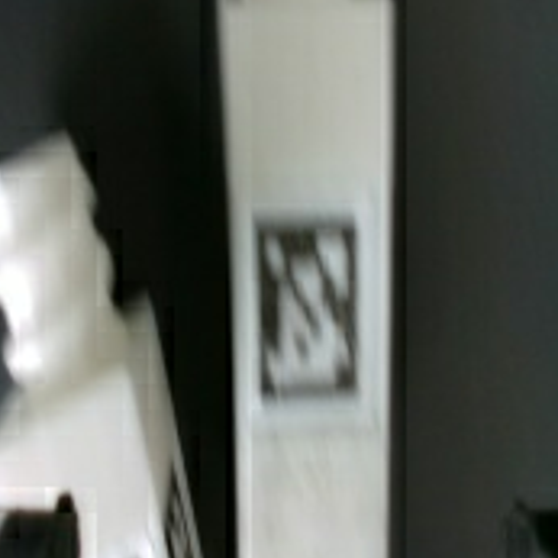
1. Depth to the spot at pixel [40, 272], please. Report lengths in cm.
10.3cm
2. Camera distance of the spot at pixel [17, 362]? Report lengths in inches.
4.2in
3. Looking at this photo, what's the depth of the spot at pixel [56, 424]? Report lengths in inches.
3.9in
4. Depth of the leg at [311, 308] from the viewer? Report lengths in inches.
4.0in
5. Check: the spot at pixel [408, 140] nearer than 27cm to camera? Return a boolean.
True
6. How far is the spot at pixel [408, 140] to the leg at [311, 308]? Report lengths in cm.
4.4cm
